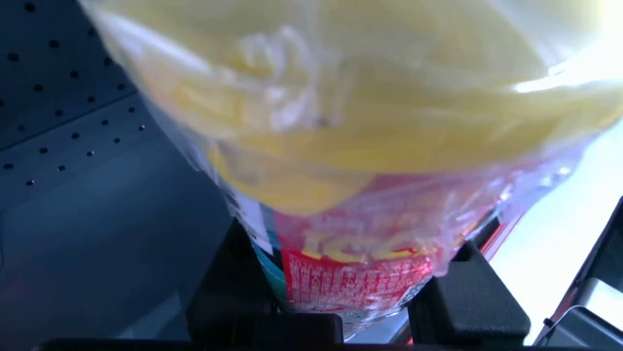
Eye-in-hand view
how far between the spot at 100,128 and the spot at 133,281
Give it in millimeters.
Approx. 137 millimetres
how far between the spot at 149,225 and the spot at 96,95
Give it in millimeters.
Approx. 115 millimetres
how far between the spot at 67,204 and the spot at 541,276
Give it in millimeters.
Approx. 466 millimetres
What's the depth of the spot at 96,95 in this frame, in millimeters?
Approx. 256 millimetres
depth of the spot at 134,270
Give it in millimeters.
Approx. 245 millimetres
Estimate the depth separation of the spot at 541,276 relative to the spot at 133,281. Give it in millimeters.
Approx. 91 millimetres
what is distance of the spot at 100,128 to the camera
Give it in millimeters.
Approx. 275 millimetres
